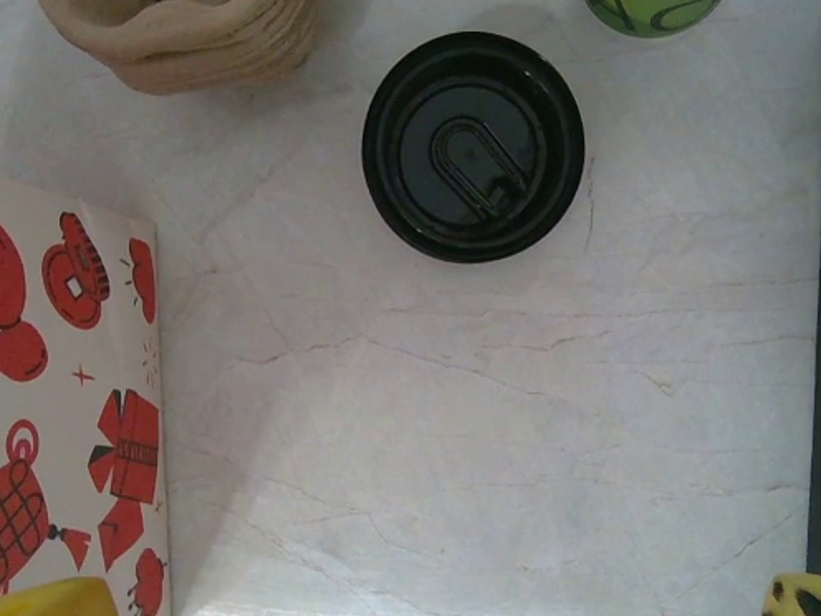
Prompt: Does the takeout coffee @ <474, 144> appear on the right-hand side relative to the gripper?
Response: Yes.

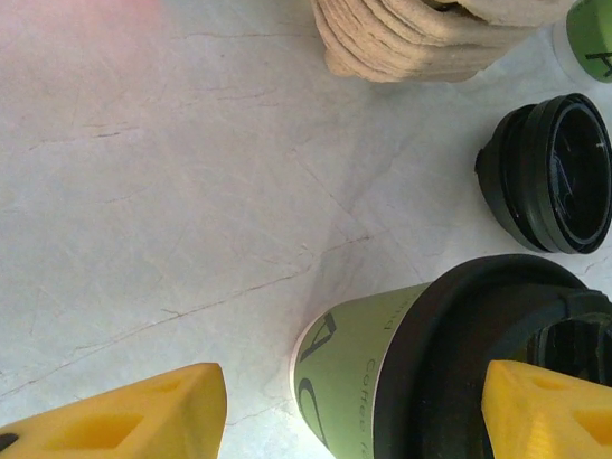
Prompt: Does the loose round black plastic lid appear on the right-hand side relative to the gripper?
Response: Yes.

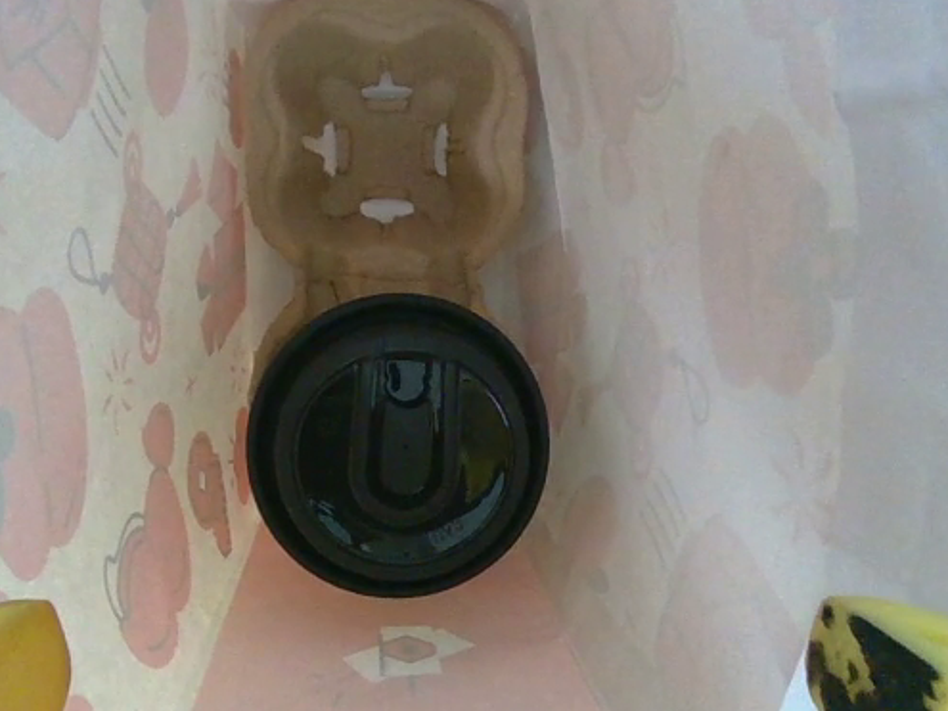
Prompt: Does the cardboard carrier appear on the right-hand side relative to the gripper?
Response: No.

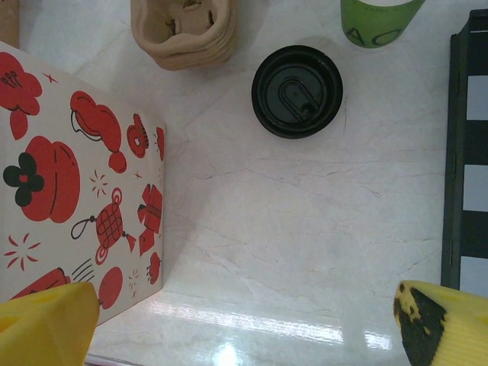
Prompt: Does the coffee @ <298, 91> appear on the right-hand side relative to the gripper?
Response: Yes.

